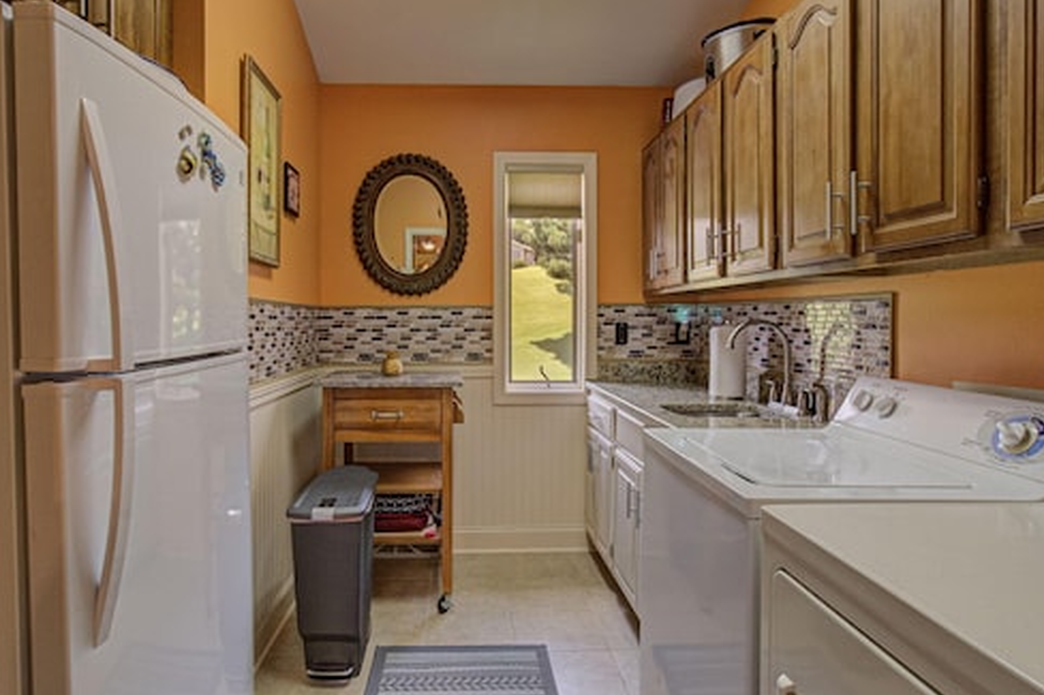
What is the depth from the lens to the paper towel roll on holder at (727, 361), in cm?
267.4
